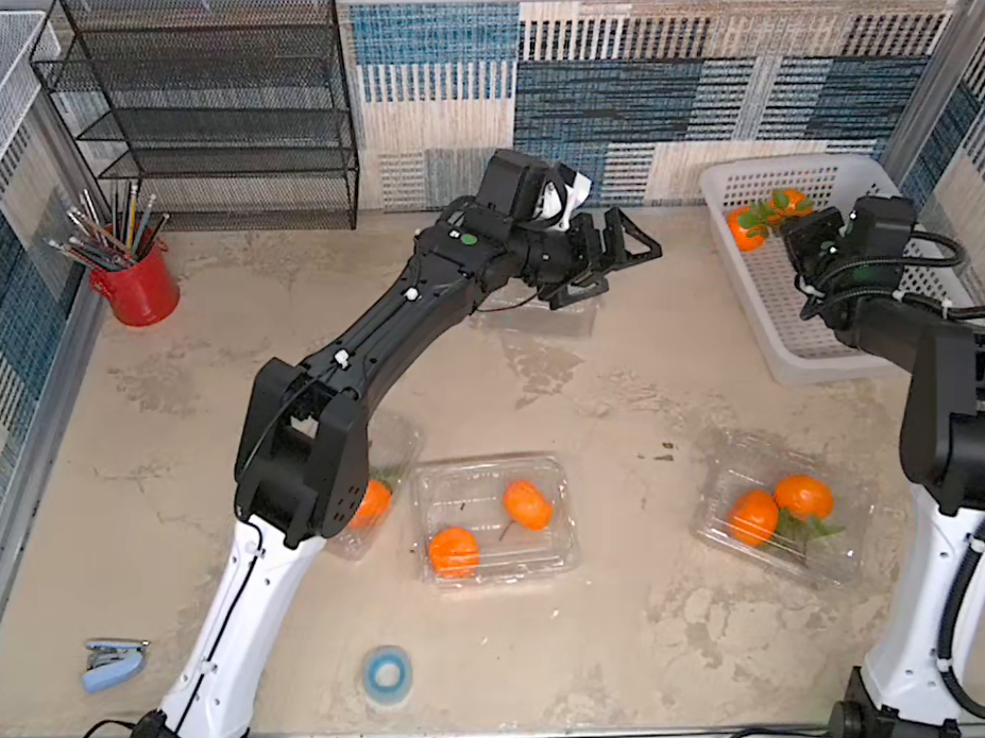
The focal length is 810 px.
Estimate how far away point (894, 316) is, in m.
0.753
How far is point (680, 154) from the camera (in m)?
1.206
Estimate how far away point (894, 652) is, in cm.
65.5
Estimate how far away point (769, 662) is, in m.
0.829
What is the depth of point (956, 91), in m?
1.068
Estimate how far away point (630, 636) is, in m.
0.844
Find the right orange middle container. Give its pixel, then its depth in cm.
(523, 499), 88.8 cm
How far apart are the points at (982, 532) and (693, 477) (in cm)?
36.6
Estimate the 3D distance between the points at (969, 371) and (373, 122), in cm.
80.1
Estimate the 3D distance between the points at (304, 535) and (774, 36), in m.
0.860
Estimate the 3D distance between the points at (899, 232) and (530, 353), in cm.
45.7
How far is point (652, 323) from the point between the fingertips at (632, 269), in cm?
17.9
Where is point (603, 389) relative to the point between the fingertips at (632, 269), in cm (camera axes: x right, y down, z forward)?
-1.2, 15.1, 12.3
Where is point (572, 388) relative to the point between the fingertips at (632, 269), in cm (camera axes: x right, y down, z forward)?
-5.1, 14.9, 12.4
